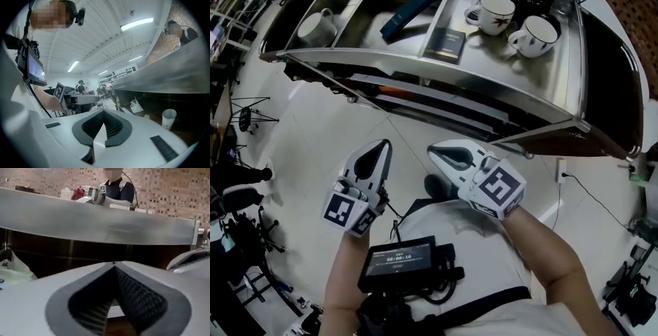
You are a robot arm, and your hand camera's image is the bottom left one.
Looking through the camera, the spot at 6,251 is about 550 millimetres away.
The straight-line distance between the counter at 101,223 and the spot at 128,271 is 176 millimetres.
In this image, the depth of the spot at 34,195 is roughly 201 millimetres.
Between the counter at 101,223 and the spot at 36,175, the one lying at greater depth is the spot at 36,175.
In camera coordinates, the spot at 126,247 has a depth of 777 millimetres.
